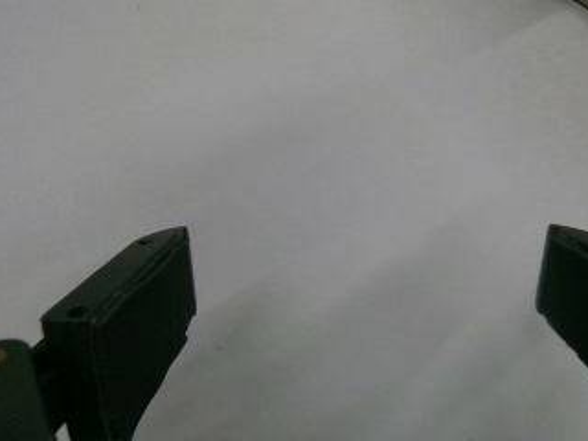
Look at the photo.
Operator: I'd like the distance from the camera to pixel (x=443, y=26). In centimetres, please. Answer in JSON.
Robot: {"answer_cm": 18.2}
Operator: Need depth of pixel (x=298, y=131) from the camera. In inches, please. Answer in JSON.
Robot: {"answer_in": 6.1}
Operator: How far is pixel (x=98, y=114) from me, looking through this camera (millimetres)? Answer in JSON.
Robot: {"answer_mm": 164}
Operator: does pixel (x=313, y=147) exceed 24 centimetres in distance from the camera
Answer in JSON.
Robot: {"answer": false}
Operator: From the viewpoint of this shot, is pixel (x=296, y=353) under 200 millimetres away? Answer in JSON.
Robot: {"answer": true}
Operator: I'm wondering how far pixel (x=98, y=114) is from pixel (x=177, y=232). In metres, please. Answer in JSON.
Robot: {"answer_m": 0.103}
